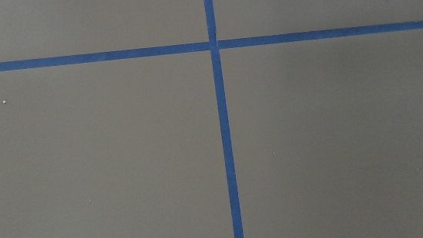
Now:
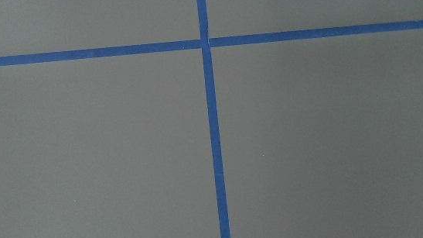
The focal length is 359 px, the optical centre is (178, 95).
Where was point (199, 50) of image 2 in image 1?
[208, 51]
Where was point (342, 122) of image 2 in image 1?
[348, 120]
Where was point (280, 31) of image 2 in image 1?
[285, 33]
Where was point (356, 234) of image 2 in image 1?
[365, 229]
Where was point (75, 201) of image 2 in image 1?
[89, 202]
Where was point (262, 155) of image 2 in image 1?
[272, 153]
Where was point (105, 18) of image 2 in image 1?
[116, 23]
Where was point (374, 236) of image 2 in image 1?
[383, 230]
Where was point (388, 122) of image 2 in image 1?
[392, 118]
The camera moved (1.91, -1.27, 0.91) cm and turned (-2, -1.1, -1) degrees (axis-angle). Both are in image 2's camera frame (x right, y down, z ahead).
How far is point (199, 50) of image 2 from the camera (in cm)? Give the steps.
Same point in image 1: (208, 51)
Lens distortion: small
Corrected for the turn = (208, 51) rotated by (2, 1.1, 1) degrees = (216, 39)
Disparity in x = 216 - 199 = 17 px
Pixels from centre = 216 - 178 = 38 px
Depth = (focal length * move right - pixels from centre * move ahead) / disparity = (359 * 1.91 - 38 * 0.91) / 17 = (685.69 - 34.58) / 17 = 651.11 / 17 = 38.3 cm
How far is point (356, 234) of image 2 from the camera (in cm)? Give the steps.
Same point in image 1: (365, 229)
Lens distortion: small
Corrected for the turn = (365, 229) rotated by (2, 1.1, 1) degrees = (369, 219)
Disparity in y = 219 - 234 = -15 px
Pixels from centre = 219 - 95 = 124 px
Depth = (focal length * move down - pixels from centre * move ahead) / disparity = (359 * (-1.27) - 124 * 0.91) / (-15) = (-455.93 - 112.84) / (-15) = -568.77 / (-15) = 37.9 cm
